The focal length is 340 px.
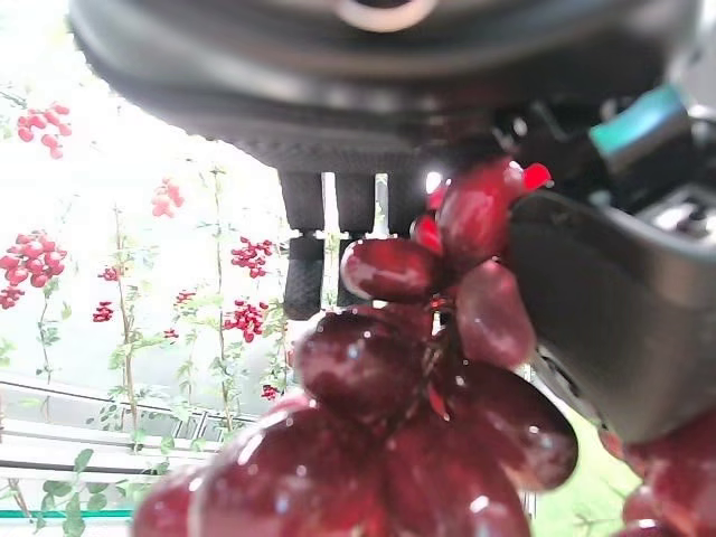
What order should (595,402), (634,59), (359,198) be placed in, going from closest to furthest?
(634,59), (595,402), (359,198)

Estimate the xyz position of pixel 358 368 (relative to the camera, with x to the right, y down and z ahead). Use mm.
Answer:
(-3, 18, 70)

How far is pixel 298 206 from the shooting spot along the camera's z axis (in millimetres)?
126

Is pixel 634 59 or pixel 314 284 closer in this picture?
pixel 634 59

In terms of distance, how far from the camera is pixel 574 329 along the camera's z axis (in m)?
0.065

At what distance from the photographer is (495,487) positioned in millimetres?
62

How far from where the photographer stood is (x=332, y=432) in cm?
6.5

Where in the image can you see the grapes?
(426, 368)

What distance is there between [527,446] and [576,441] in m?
0.013

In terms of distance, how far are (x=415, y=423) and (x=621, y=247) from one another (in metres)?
0.049

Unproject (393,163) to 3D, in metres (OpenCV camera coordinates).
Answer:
(0.005, -0.026, 0.077)

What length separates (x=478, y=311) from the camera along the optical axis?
0.077 m

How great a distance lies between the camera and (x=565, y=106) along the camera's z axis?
0.169 feet

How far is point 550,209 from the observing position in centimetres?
6.2

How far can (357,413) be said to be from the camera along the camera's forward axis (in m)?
0.069

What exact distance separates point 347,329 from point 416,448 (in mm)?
28
